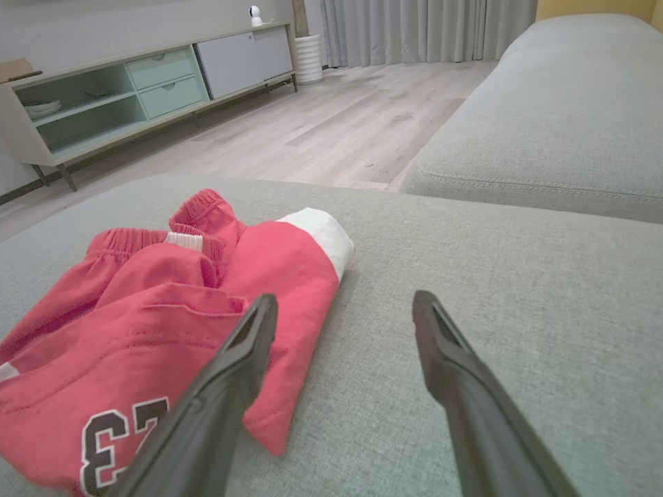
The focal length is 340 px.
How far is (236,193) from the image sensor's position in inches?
16.66

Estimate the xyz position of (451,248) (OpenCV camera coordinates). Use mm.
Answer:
(90, 0, 254)

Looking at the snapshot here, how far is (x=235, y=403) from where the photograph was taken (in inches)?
2.91

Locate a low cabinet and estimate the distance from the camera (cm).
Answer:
(126, 90), 187.5 cm

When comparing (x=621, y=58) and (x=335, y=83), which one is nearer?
(x=621, y=58)

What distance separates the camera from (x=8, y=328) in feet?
0.874

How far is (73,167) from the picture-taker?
2037 millimetres

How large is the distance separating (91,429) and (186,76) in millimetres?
2387

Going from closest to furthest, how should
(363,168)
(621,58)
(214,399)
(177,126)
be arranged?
(214,399), (621,58), (363,168), (177,126)

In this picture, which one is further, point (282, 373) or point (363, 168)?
point (363, 168)

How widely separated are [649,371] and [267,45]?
2962 mm

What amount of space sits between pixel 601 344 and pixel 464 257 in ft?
0.318

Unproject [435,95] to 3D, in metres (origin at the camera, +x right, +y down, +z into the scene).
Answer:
(0.664, -0.973, 2.231)

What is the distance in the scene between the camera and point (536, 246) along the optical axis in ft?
0.804

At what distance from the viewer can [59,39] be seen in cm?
174.4

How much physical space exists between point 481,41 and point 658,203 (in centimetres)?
327.6

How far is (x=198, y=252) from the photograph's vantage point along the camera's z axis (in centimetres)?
20.3

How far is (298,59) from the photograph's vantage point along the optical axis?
303.4 centimetres
